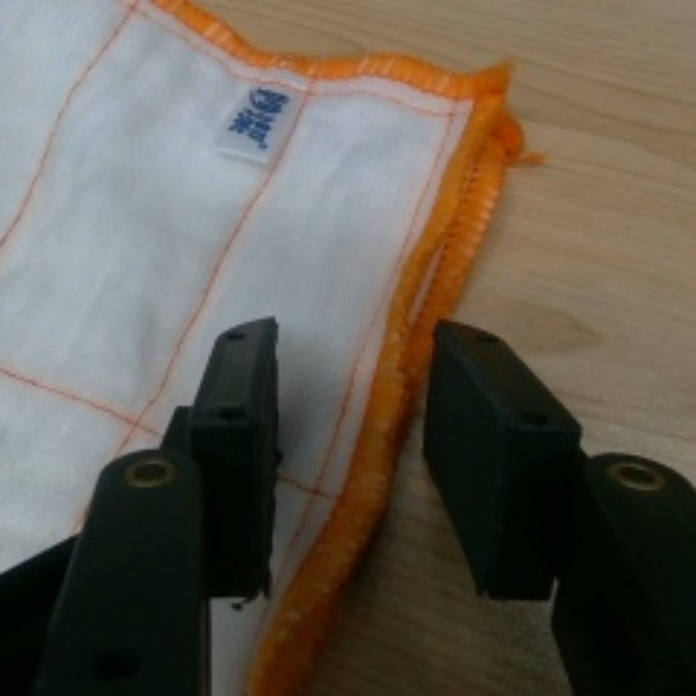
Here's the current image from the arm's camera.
Q: Could you tell me the width of the small white label (cm)?
A: 1.3 centimeters.
